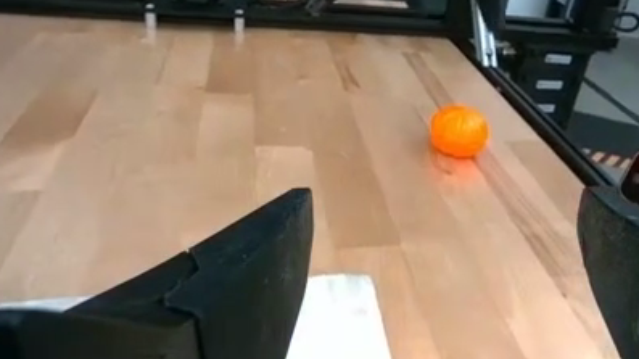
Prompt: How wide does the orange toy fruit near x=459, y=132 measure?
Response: 5.0 centimeters

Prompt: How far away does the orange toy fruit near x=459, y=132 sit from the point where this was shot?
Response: 45.9 centimeters

